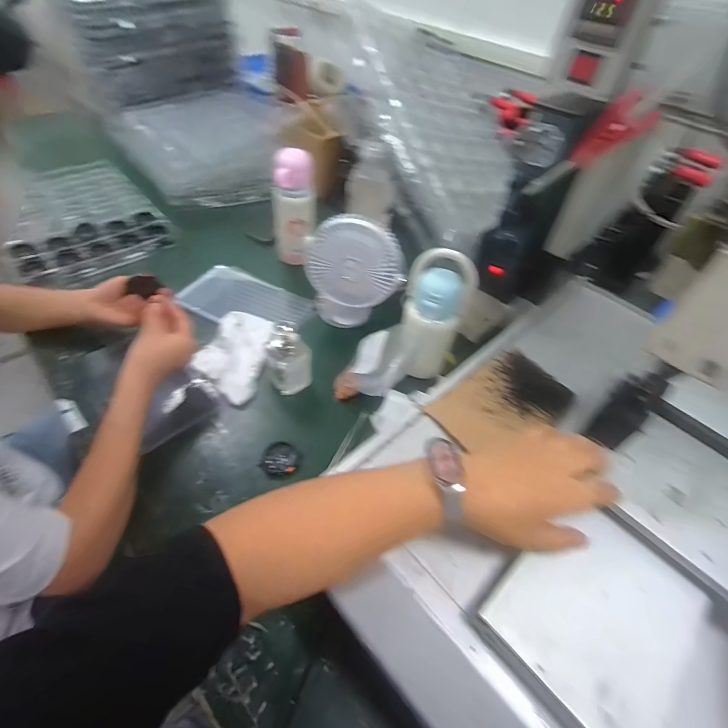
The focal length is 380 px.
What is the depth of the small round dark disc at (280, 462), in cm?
52.7
